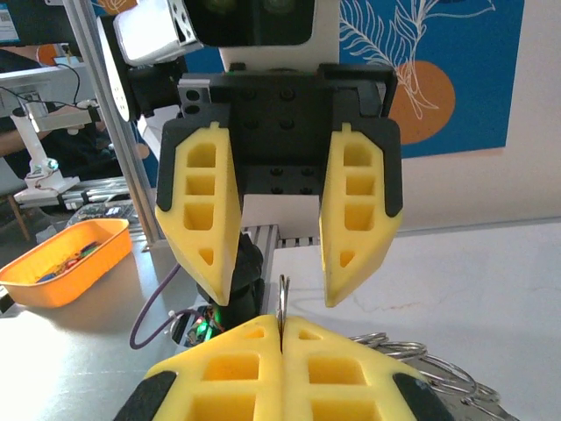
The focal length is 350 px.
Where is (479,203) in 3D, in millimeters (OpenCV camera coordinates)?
(449, -17, 763)

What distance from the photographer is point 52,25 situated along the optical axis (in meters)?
0.742

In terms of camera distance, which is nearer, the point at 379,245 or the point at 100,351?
the point at 379,245

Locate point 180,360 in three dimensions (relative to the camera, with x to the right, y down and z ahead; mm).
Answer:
(-20, 30, 69)

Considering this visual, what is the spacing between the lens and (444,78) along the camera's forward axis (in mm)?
654

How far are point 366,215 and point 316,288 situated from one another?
1.552 feet

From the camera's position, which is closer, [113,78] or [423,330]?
[113,78]

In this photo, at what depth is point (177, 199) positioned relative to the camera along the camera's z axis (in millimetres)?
124

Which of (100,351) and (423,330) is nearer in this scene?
(423,330)

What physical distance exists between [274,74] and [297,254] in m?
0.556

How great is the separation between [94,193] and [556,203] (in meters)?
1.304

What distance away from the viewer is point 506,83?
0.652m

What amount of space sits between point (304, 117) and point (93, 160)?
1.589 m

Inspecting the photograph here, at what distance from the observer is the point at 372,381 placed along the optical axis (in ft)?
0.200

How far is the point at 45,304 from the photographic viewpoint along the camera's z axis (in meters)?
0.618

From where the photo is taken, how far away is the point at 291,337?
0.078 metres

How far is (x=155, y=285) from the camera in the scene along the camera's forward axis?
2.143ft
